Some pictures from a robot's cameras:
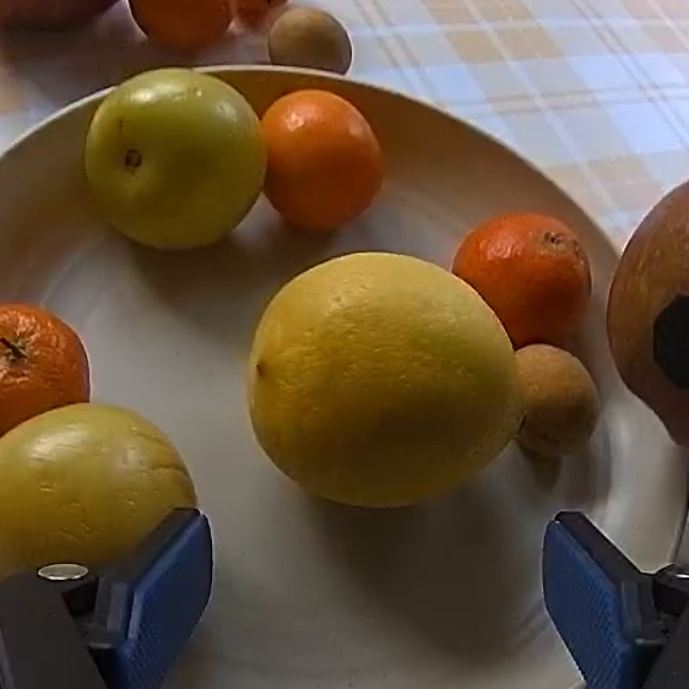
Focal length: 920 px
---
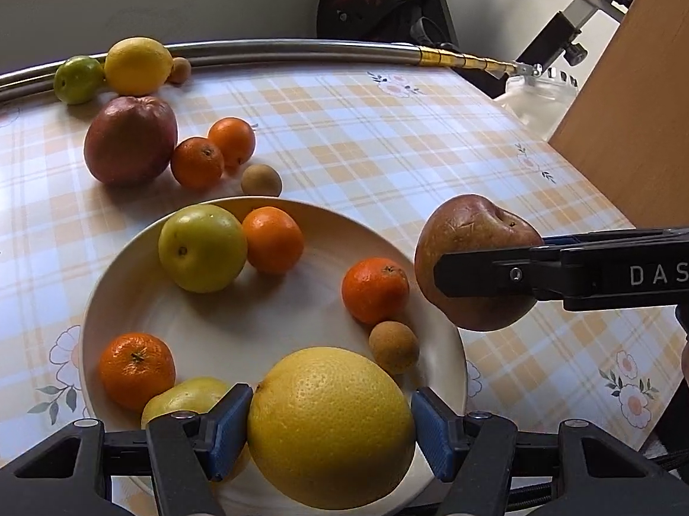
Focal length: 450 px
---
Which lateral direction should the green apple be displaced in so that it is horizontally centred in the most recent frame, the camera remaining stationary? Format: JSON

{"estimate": "right"}

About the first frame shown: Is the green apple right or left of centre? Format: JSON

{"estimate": "left"}

